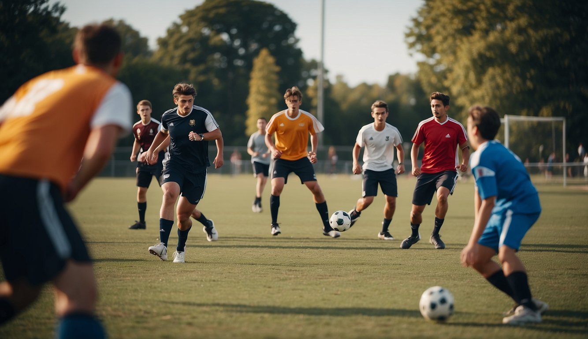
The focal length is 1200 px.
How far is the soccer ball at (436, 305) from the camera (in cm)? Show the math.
Edge pixels: (419, 303), (454, 303)
Physical size ~ 26.2 cm
Size in pixels = 454 - 419 = 35 px
Depth = focal length * physical size / size in pixels = 1200 * 26.2 / 35 = 898.3 cm
